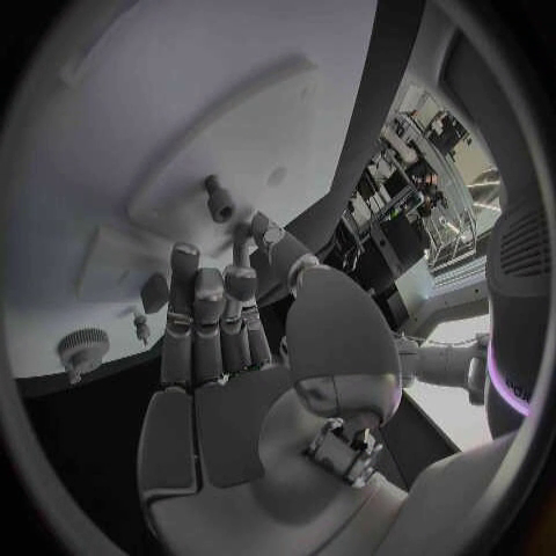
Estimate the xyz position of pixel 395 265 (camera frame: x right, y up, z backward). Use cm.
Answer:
(81.5, 6.6, -85.9)

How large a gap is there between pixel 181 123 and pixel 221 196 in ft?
0.113

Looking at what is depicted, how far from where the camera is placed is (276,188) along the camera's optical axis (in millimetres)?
123

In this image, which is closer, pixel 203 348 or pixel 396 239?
pixel 203 348

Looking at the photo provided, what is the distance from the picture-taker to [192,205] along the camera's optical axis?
81 millimetres

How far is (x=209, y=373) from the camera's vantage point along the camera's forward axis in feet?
0.263

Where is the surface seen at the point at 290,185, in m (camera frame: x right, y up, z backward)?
(0.015, 0.068, -0.133)

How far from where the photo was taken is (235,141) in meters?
0.066

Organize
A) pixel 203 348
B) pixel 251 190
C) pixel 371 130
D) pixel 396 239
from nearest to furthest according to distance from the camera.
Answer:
pixel 203 348, pixel 251 190, pixel 371 130, pixel 396 239

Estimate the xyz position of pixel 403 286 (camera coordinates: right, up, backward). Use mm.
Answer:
(2249, -121, -2154)

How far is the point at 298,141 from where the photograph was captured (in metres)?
0.092

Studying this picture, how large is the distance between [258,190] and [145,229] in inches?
3.21

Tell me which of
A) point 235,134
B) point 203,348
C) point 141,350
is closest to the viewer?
point 235,134

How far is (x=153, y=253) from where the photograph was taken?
86 millimetres

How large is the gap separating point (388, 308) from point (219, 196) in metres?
2.940

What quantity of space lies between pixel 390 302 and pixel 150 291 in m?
2.970

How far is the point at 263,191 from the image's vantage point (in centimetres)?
11.5

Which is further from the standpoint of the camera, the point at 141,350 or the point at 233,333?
the point at 141,350

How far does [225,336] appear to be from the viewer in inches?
4.06

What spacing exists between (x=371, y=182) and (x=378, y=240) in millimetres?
415

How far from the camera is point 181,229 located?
3.47 inches

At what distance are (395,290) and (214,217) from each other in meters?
3.064

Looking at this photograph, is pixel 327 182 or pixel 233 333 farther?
pixel 327 182
